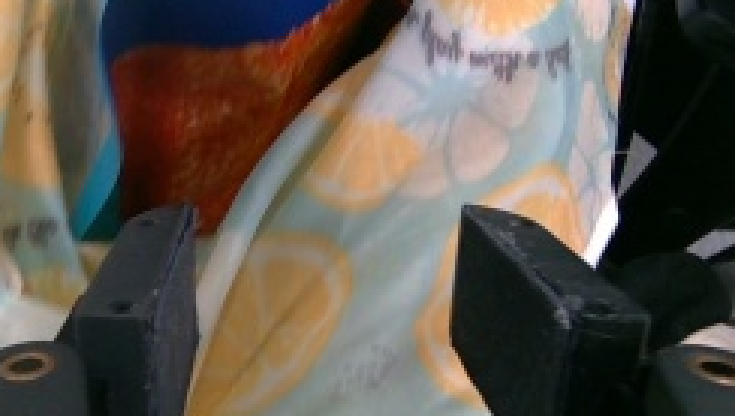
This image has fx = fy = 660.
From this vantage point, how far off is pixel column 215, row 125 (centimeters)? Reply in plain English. Pixel column 215, row 125 is at a depth of 13.8cm.
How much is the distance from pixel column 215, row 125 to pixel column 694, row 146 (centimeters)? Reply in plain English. The straight-line distance between pixel column 215, row 125 and pixel column 694, row 146 is 44.2cm.
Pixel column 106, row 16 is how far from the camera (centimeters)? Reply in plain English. Seen from the camera, pixel column 106, row 16 lies at a depth of 10.7cm.
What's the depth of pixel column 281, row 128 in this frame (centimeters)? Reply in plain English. Seen from the camera, pixel column 281, row 128 lies at a depth of 14.8cm.
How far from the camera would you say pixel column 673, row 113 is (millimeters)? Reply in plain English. Pixel column 673, row 113 is at a depth of 529mm.
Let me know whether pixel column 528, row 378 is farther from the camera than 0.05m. yes
